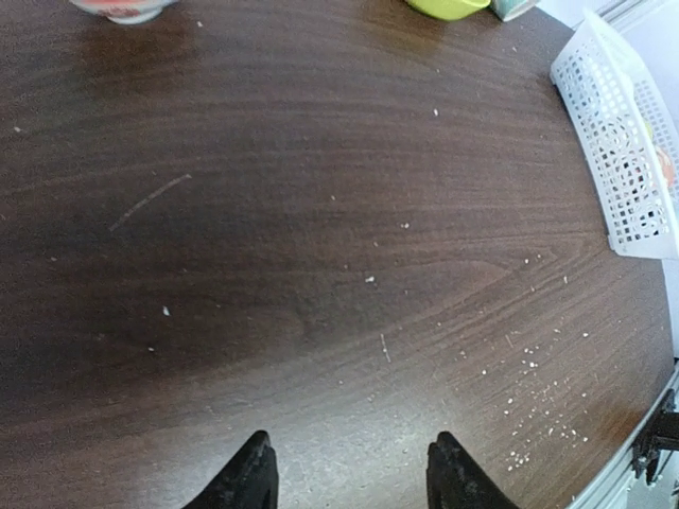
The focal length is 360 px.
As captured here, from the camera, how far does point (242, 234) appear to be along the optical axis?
193 millimetres

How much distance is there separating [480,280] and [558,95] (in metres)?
0.34

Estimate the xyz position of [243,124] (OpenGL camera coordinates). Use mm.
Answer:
(-65, 88, -204)

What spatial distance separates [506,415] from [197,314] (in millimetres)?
240

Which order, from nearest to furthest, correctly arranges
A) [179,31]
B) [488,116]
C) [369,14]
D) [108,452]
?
1. [108,452]
2. [179,31]
3. [369,14]
4. [488,116]

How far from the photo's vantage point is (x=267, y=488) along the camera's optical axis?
8.2 centimetres

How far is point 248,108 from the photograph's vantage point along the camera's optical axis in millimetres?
208

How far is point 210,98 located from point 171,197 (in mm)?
72

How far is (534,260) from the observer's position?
0.30 meters

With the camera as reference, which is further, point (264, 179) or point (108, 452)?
point (264, 179)

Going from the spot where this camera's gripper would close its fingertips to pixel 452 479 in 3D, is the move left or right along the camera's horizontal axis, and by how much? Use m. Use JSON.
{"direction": "right", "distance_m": 0.022}

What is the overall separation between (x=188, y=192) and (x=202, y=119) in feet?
0.16

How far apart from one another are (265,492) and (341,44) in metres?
0.29

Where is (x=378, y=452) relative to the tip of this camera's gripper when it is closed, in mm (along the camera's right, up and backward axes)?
(17, -64, -110)

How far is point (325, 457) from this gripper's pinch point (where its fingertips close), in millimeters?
114

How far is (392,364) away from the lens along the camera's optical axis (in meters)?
0.22

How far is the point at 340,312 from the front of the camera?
0.21m

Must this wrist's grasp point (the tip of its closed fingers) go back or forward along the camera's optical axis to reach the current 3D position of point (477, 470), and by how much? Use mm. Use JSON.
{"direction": "back", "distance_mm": 24}

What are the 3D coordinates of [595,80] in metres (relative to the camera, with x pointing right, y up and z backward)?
(0.309, 0.232, -0.332)

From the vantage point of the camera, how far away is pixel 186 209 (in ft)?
0.60

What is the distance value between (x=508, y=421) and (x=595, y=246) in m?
0.25

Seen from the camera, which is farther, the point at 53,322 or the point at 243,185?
the point at 243,185

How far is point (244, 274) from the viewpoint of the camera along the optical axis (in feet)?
0.62

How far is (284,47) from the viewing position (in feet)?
0.75

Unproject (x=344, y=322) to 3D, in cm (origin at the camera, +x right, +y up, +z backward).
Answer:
(-0.3, -3.4, -20.9)

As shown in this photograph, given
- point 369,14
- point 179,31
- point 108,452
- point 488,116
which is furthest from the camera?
point 488,116

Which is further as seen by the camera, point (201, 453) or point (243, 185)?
point (243, 185)
